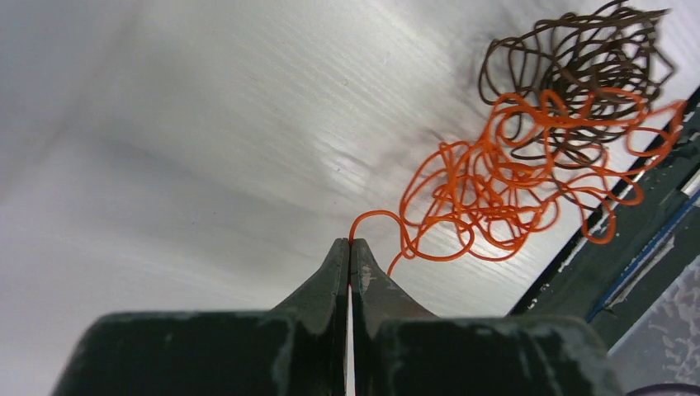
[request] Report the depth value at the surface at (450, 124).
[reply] 17.9 cm.
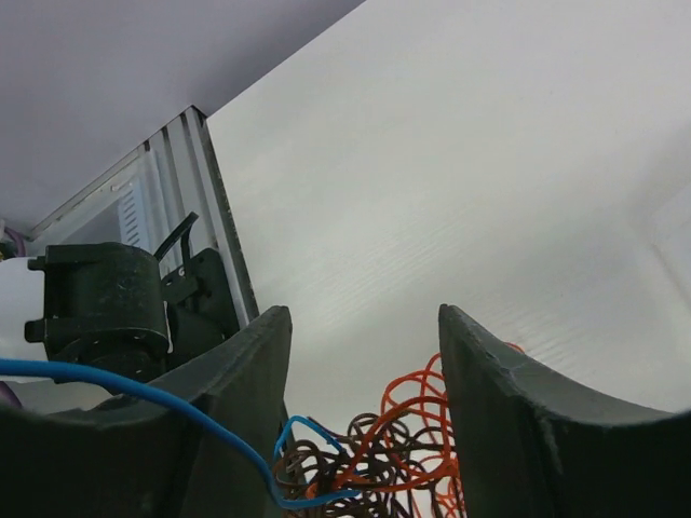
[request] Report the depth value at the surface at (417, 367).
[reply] 31.8 cm.
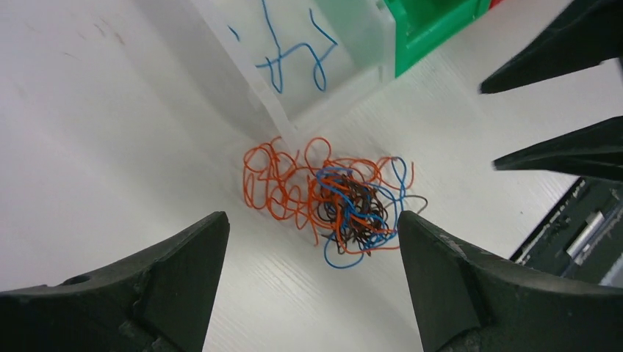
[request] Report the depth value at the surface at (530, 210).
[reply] 37.5 cm.
